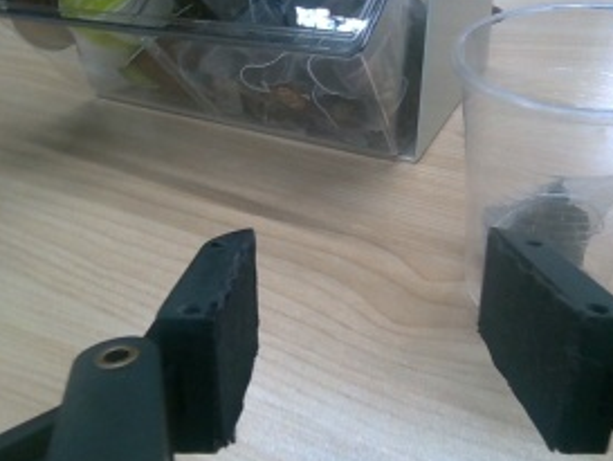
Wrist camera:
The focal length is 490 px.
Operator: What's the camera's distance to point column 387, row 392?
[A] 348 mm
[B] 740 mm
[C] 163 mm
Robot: C
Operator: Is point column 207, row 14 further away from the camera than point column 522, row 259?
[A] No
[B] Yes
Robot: B
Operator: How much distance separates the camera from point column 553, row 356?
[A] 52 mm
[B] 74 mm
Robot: B
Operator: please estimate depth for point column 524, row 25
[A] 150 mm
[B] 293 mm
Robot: A
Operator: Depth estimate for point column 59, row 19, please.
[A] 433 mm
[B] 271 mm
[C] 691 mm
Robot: B
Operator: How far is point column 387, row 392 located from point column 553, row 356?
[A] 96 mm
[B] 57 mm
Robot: A
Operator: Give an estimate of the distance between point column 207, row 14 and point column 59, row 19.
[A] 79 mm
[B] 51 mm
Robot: A
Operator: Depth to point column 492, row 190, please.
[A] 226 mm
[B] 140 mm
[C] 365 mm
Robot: B
